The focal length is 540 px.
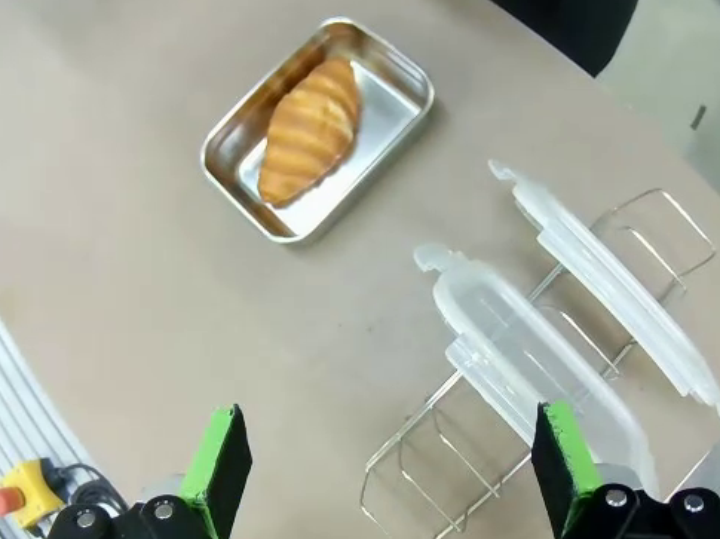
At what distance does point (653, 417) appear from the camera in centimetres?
39.7

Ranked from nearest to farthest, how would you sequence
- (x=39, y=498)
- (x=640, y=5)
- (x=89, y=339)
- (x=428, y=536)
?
(x=428, y=536) → (x=89, y=339) → (x=39, y=498) → (x=640, y=5)

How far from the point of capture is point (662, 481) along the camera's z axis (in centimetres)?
38.7

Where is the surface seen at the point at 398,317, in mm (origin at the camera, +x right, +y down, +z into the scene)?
(32, 39, 445)

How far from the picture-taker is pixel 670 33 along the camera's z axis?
1.30m

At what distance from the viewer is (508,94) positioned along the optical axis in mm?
455

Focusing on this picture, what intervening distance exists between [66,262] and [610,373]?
1.748ft

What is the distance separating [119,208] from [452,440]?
1.258ft

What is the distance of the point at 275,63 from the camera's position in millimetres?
496

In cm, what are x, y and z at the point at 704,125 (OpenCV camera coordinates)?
(96.4, -39.2, 125.3)

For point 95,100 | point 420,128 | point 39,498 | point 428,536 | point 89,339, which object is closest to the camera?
point 428,536

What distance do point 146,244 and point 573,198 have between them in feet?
1.30

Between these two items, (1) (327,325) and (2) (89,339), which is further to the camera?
(2) (89,339)

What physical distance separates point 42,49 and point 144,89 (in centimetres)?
19.6

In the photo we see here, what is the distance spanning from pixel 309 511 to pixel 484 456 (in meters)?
0.16

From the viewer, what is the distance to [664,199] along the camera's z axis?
16.54 inches

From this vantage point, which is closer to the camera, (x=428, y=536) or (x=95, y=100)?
(x=428, y=536)

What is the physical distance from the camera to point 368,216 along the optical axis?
0.46 metres

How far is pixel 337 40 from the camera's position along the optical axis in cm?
45.5

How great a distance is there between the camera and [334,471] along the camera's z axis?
1.429 feet

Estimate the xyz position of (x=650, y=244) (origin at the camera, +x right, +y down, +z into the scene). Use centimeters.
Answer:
(25.1, -2.0, 41.8)

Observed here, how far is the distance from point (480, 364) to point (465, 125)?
0.861 ft
